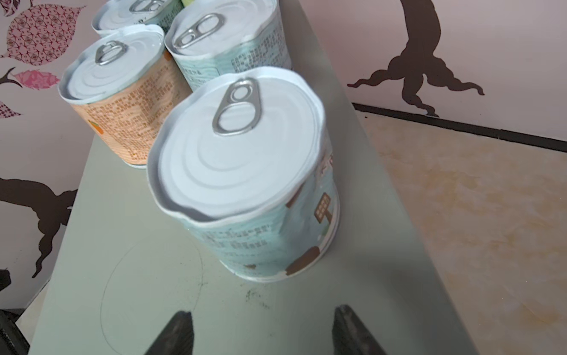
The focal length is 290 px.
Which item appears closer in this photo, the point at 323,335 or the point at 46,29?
the point at 323,335

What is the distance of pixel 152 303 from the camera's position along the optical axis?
148mm

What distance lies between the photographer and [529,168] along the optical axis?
1.674 feet

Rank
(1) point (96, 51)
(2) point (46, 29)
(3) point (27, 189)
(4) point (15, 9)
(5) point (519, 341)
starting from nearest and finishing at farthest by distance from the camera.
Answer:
(1) point (96, 51) < (5) point (519, 341) < (4) point (15, 9) < (2) point (46, 29) < (3) point (27, 189)

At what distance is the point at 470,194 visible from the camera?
509mm

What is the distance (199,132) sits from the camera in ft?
0.39

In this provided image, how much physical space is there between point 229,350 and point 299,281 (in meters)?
0.04

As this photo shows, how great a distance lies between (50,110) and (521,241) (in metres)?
0.87

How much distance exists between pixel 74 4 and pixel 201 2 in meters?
0.56

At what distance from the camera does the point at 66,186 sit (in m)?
0.63

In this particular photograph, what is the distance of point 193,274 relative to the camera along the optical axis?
0.15m

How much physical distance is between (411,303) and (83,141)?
74.1 cm

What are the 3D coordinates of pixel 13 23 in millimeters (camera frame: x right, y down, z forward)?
(-492, -261, 467)

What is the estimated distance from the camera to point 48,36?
517mm

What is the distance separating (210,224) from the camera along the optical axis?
9.3cm

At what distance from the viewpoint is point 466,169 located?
0.53 metres

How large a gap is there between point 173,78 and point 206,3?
57mm

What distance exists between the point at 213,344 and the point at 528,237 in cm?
50.8

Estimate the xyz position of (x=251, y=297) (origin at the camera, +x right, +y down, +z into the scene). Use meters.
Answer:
(-0.016, 0.053, 0.140)

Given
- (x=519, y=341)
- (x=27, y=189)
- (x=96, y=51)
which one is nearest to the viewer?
(x=96, y=51)

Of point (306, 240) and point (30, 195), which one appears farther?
point (30, 195)

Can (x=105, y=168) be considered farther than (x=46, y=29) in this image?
No

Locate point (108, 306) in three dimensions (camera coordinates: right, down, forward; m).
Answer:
(-0.095, 0.065, 0.152)
